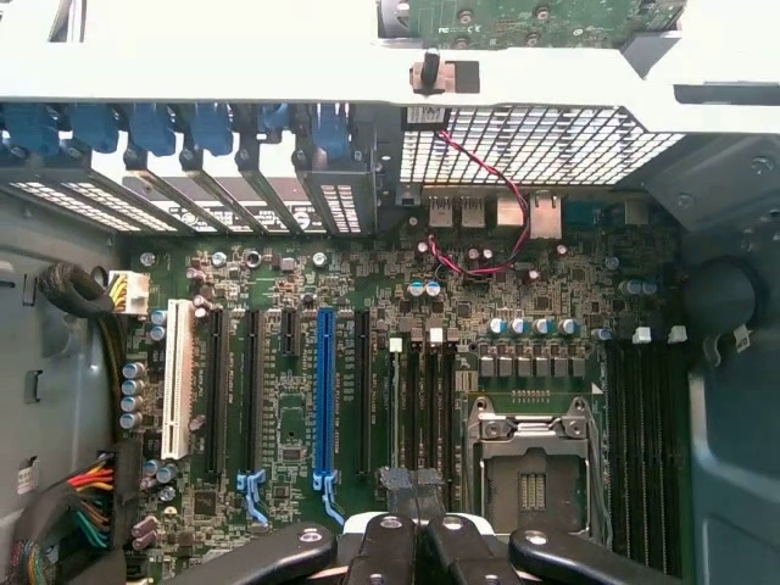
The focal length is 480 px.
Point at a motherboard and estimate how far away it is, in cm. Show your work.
Position in the image: (312, 368)
Edges: (127, 394), (673, 389)
Size in the image = sqrt((673 - 127)**2 + (394 - 389)**2) = 546 px
Actual size ~ 30.8 cm
Distance = focal length * actual size / size in the image = 480 * 30.8 / 546 = 27.1 cm
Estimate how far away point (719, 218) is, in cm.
21.2
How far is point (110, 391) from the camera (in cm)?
27.1
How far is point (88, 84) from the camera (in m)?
0.131
